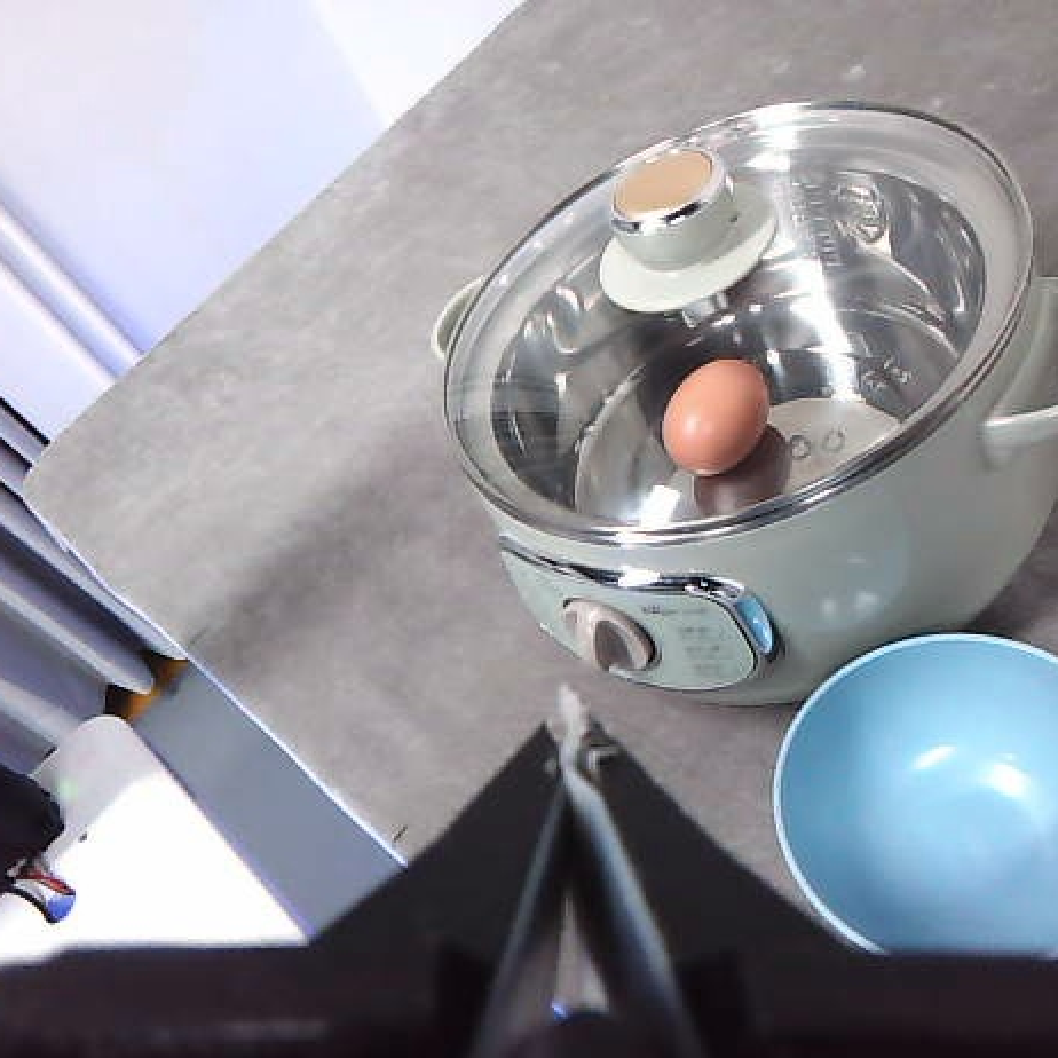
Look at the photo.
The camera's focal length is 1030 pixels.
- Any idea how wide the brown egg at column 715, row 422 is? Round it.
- Around 0.04 metres across.
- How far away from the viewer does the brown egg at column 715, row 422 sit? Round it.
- It's 0.45 metres away.
